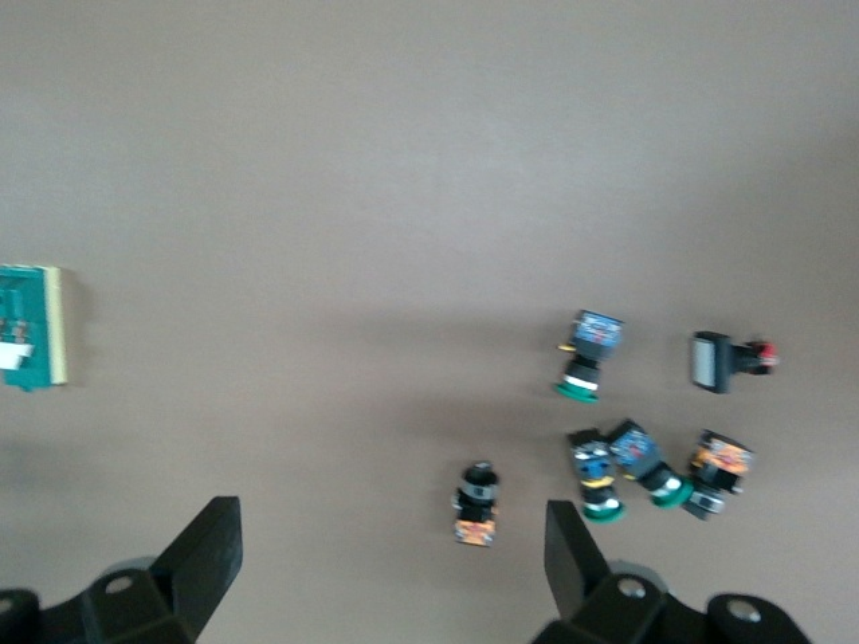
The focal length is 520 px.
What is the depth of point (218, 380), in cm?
52.1
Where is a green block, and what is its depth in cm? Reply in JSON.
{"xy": [31, 295], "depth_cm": 49.2}
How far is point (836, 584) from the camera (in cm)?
49.5
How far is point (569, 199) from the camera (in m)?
0.462
